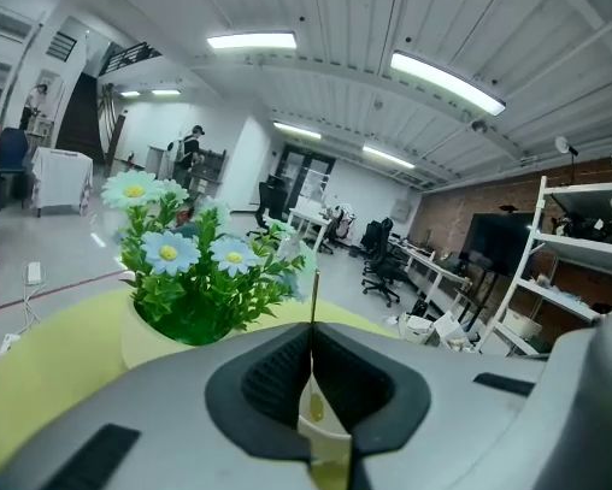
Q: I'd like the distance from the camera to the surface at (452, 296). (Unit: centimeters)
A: 271.0 cm
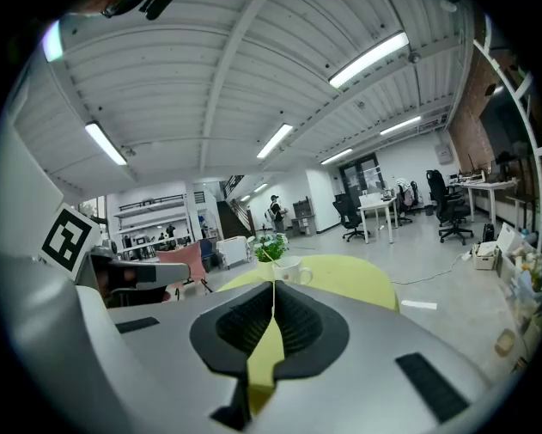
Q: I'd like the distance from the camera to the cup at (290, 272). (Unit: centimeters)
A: 38.5 cm
